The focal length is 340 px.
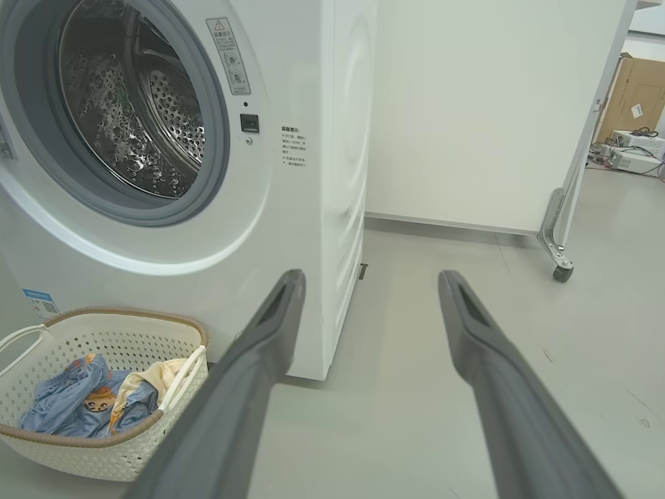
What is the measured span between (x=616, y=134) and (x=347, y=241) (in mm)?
2800

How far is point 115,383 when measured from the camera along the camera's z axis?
1.812 ft

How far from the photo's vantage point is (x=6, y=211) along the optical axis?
54.9 centimetres

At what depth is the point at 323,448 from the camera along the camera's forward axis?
1.685 feet

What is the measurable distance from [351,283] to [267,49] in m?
0.535

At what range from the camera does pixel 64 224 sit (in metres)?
0.559

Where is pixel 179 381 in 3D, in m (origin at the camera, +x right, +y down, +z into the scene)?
(-0.197, 0.171, 0.440)

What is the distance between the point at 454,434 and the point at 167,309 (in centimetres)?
52.2

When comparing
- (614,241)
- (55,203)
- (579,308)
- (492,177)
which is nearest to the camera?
(55,203)

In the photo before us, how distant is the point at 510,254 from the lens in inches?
41.67

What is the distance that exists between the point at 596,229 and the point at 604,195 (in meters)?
0.496

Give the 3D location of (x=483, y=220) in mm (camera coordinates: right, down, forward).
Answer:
(479, -93, 1047)

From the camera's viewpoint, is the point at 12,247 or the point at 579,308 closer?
the point at 12,247

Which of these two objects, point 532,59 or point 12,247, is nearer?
point 12,247

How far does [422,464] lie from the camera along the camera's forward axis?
487 millimetres

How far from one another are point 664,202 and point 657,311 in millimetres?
1132

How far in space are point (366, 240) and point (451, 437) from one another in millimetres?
700

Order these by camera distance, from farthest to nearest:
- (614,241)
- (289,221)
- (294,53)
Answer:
(614,241) → (289,221) → (294,53)

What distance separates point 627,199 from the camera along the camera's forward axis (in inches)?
60.04

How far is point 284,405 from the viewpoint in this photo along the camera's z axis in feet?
1.911

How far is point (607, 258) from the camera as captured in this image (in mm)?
1036

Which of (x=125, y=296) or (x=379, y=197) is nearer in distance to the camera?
(x=125, y=296)

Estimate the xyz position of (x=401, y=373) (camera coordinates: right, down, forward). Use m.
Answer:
(0.135, 0.243, 0.643)
